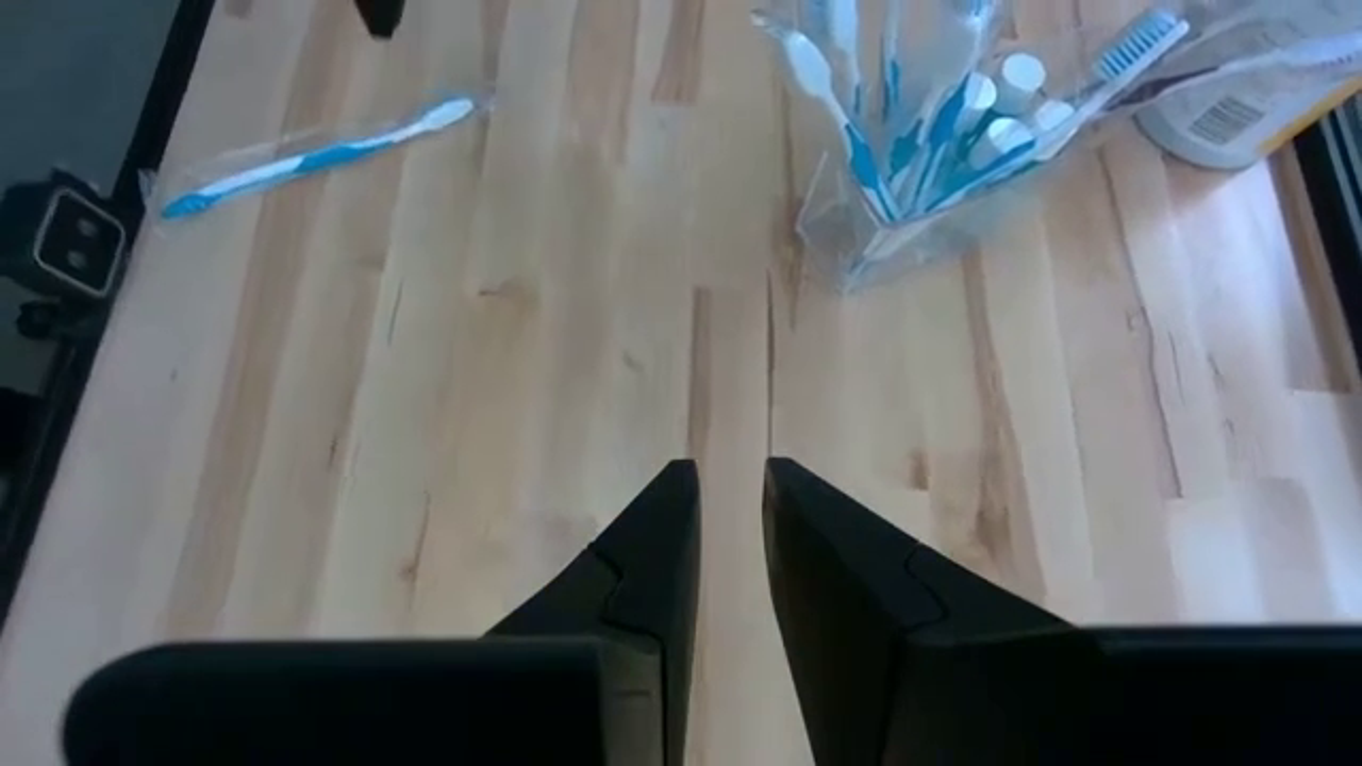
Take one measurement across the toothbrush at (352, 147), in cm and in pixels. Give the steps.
Physical span: about 19.2 cm
Endpoints: (162, 215), (479, 103)
Span in pixels = sqrt((479 - 162)^2 + (215 - 103)^2) = 336 px
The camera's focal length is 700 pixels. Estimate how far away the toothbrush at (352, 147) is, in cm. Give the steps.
Depth = focal length * physical span / span in pixels = 700 * 19.2 / 336 = 40.0 cm
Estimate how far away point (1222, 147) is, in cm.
43.4
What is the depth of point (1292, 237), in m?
0.440
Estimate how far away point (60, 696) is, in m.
0.313
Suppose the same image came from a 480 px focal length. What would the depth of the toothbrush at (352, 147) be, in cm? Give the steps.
Depth = focal length * physical span / span in pixels = 480 * 19.2 / 336 = 27.4 cm
